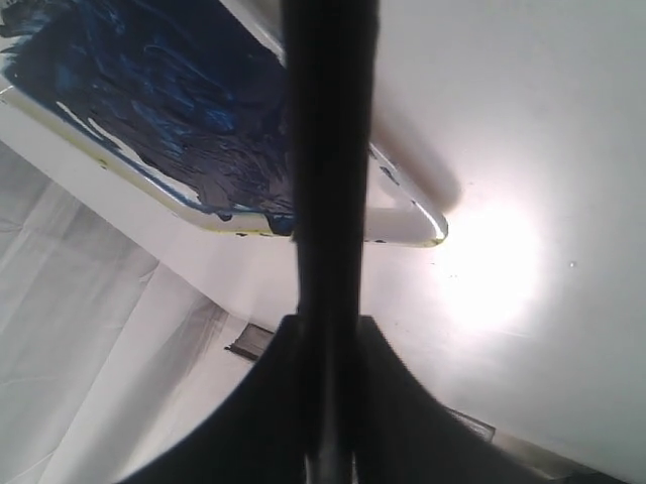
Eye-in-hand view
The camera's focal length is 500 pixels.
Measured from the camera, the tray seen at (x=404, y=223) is 24.6 centimeters away.
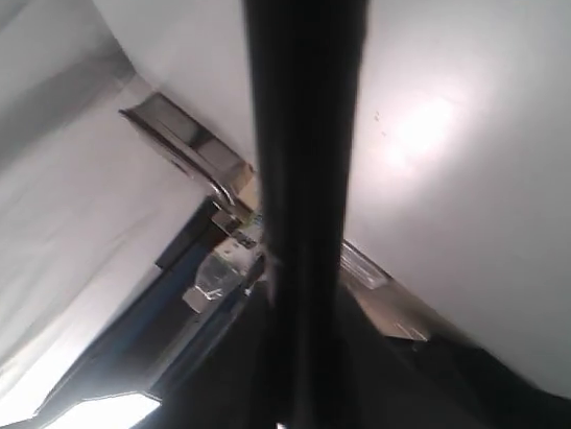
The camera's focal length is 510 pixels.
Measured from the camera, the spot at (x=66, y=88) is 81.4 centimeters away.
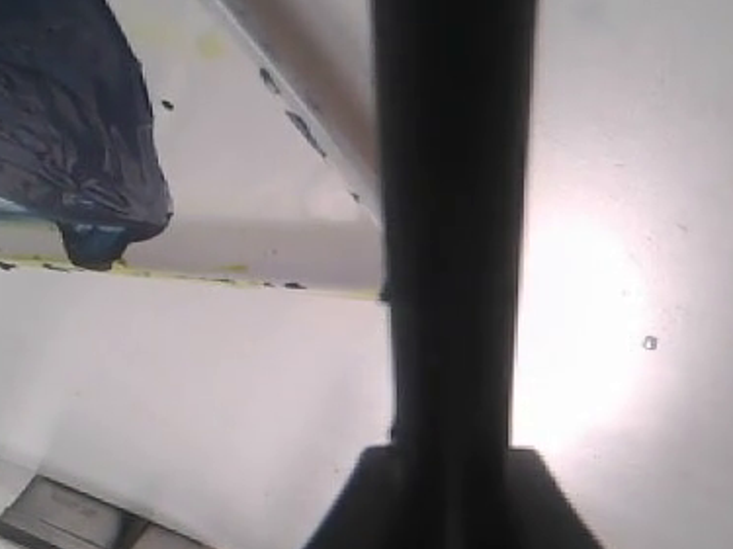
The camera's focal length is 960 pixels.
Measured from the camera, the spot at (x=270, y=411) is 40.8 centimeters away.
